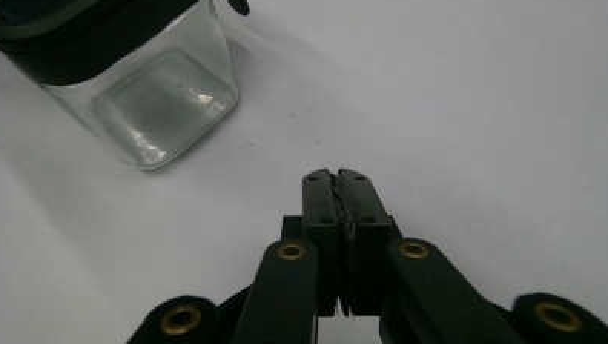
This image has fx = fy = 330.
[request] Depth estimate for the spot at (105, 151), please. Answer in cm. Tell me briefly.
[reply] The z-distance from the camera to the spot at (105, 151) is 17.4 cm.
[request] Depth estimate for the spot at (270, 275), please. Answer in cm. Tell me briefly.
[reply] The z-distance from the camera to the spot at (270, 275) is 6.2 cm.
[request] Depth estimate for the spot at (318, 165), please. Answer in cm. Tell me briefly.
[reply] The z-distance from the camera to the spot at (318, 165) is 16.6 cm.
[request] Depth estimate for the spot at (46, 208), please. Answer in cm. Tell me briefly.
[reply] The z-distance from the camera to the spot at (46, 208) is 16.1 cm.
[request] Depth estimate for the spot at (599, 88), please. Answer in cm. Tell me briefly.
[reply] The z-distance from the camera to the spot at (599, 88) is 18.2 cm.
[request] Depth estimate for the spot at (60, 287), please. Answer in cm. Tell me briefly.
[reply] The z-distance from the camera to the spot at (60, 287) is 14.3 cm.
